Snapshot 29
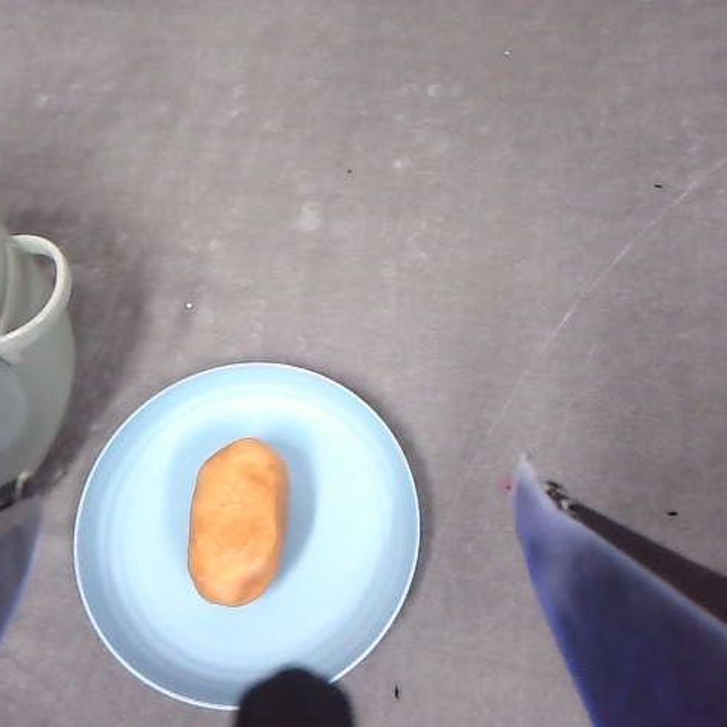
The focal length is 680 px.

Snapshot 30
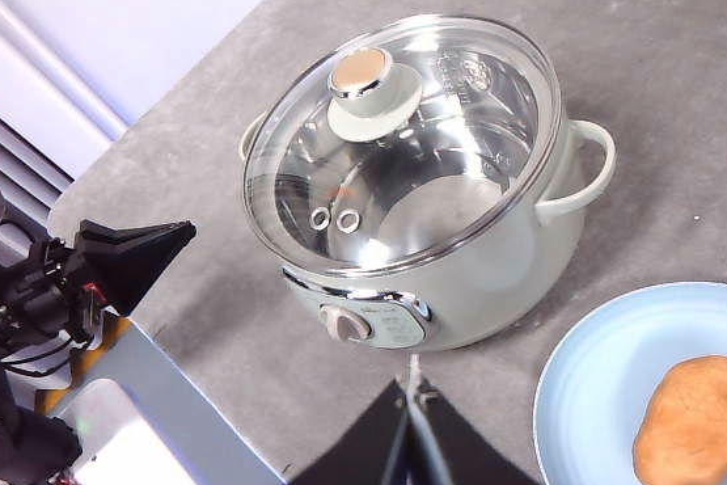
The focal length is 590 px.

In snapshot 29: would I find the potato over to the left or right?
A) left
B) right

A

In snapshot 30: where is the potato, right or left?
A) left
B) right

B

